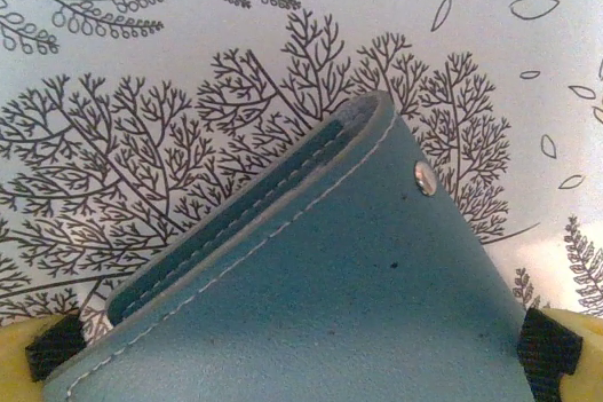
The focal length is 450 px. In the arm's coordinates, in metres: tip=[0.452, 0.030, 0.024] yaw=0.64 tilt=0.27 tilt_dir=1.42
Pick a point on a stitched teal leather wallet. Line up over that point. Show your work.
Stitched teal leather wallet: pixel (316, 313)
Spot straight below the gripper: (302, 333)
Offset right in the picture ≈ 0.001 m
Offset up in the picture ≈ 0.010 m
Picture right, in the arm's axes = (cos(yaw), sin(yaw)) = (cos(0.64), sin(0.64)) = (0.802, 0.597)
Picture up, in the arm's axes = (-sin(yaw), cos(yaw)) = (-0.597, 0.802)
Move = offset right × picture right + offset up × picture up = 0.001 × (0.802, 0.597) + 0.010 × (-0.597, 0.802) = (-0.005, 0.009) m
Target = tip + move = (0.452, 0.030) + (-0.005, 0.009) = (0.447, 0.039) m
Distance to move = √((-0.005)² + 0.009²) = 0.010 m
Already lined up (within 0.02 m)? 0.010 < 0.02, so yes
